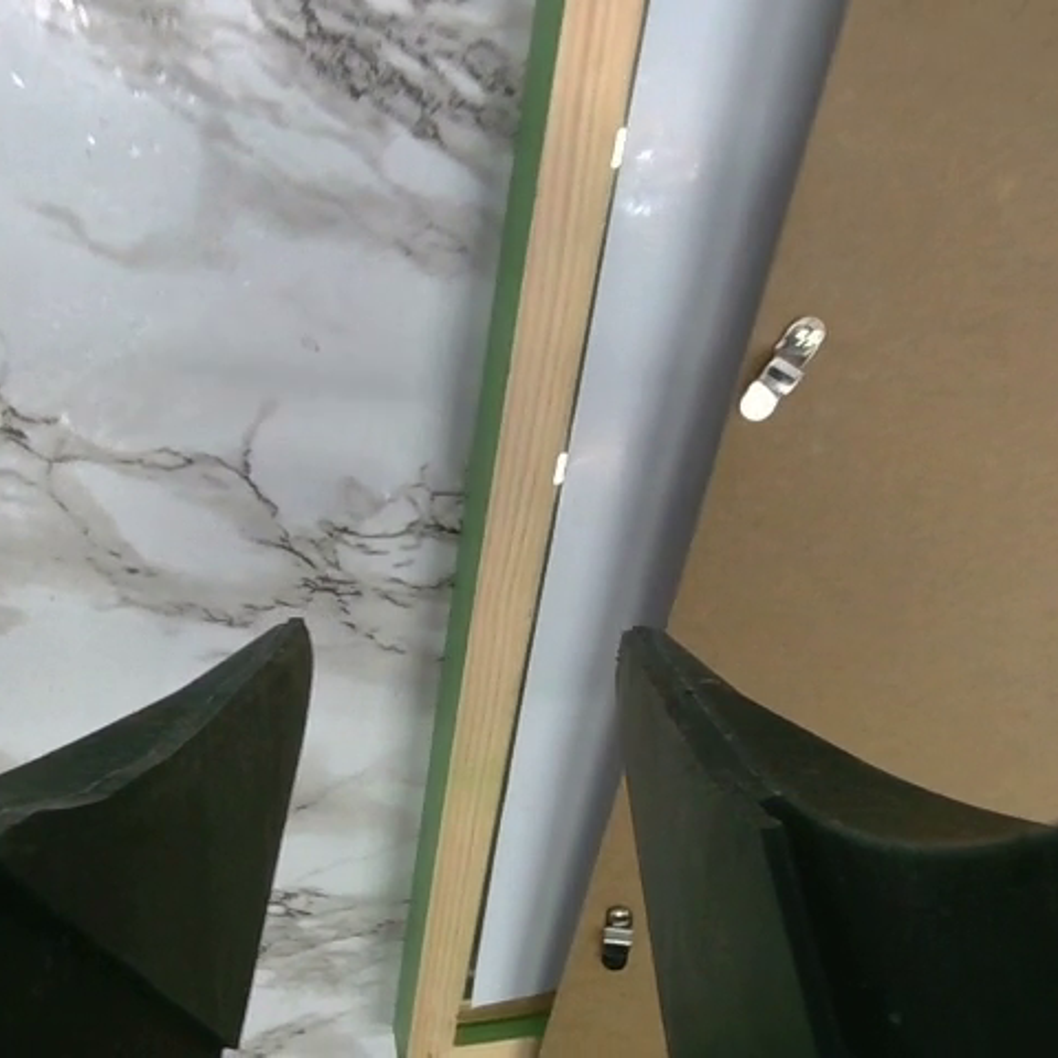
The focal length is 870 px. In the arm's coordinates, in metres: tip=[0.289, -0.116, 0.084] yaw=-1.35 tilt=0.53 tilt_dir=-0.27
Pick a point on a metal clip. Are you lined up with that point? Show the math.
Metal clip: pixel (801, 340)
Where the gripper would land: (402, 505)
Gap right in the image ≈ 0.087 m
Gap up in the image ≈ 0.040 m
Image right, in the arm's axes = (cos(yaw), sin(yaw)) = (cos(-1.35), sin(-1.35)) = (0.219, -0.976)
Image up, in the arm's axes = (-sin(yaw), cos(yaw)) = (0.976, 0.219)
Move = gap right * image right + gap up * image up = 0.087 * (0.219, -0.976) + 0.040 * (0.976, 0.219) = (0.058, -0.076) m
New position = tip + move = (0.289, -0.116) + (0.058, -0.076) = (0.347, -0.192) m
Distance to move = sqrt(0.058^2 + (-0.076)^2) = 0.096 m
Lined up (within 0.02 m)? 0.096 >= 0.02, so no
